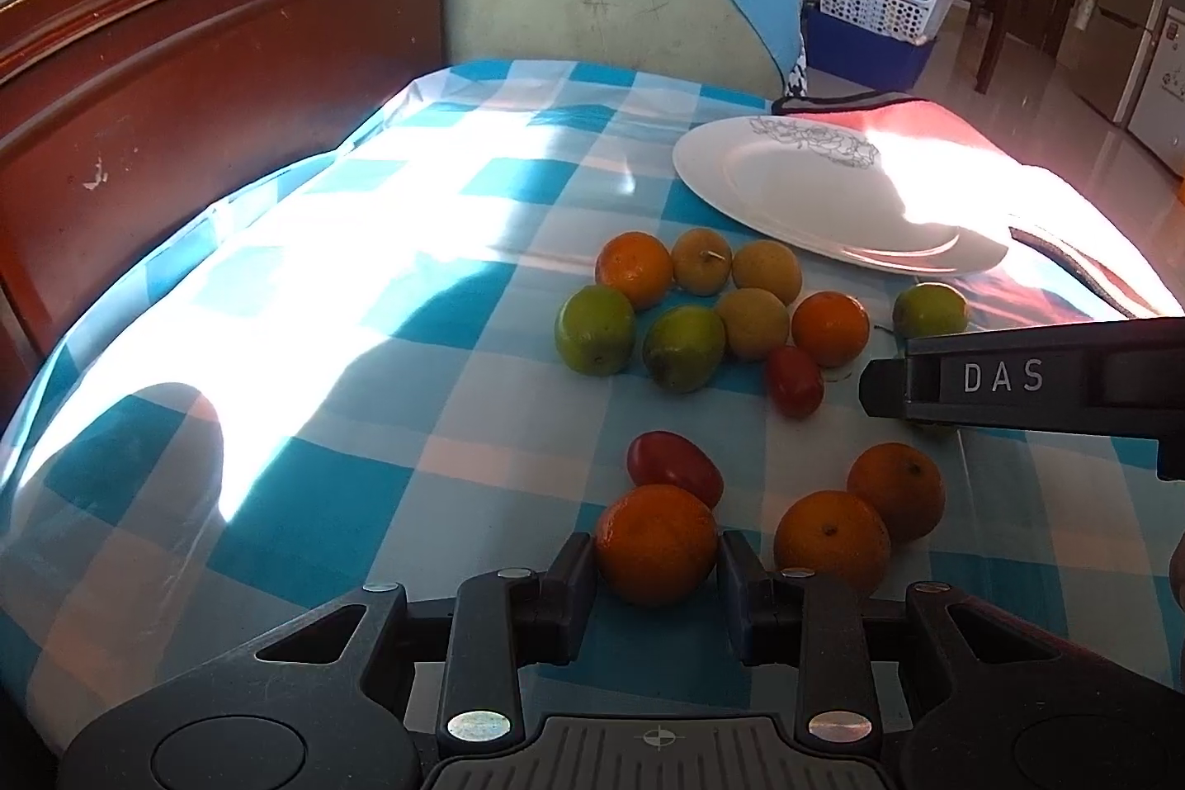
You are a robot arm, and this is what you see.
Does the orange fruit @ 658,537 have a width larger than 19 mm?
yes
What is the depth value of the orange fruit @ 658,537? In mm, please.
It's about 141 mm away.
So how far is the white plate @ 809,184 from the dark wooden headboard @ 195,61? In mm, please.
Just about 361 mm.
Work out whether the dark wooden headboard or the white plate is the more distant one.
The white plate, it's more distant.
